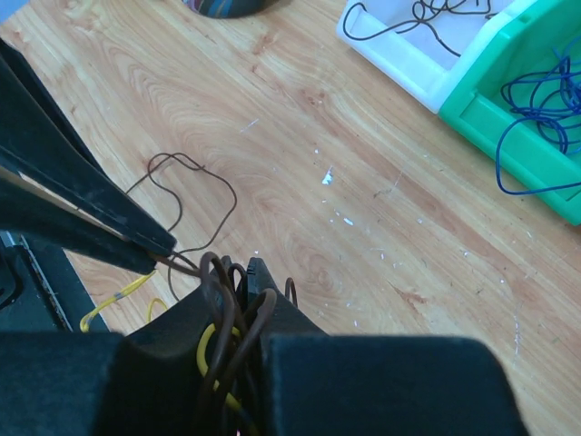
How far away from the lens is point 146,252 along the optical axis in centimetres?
10.6

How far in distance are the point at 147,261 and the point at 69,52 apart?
0.460m

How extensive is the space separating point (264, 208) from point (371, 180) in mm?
92

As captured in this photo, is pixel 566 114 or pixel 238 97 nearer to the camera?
pixel 566 114

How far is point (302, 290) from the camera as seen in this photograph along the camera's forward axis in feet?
1.009

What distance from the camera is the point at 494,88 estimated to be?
0.310 metres

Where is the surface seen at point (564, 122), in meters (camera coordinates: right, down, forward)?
(0.206, -0.073, 0.311)

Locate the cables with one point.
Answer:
[227, 304]

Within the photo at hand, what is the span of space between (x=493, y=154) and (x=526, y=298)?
4.02 inches

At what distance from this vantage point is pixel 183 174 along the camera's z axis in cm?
36.1

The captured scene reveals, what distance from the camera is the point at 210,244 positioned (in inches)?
13.11

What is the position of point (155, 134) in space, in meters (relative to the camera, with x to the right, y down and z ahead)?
(-0.136, -0.083, 0.382)

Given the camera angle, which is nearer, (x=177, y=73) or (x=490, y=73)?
(x=490, y=73)

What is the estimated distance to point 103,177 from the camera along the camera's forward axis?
0.087 m

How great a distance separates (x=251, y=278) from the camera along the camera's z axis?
11.8 cm

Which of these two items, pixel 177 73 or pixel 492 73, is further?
pixel 177 73

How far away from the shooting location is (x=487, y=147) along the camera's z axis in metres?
0.288
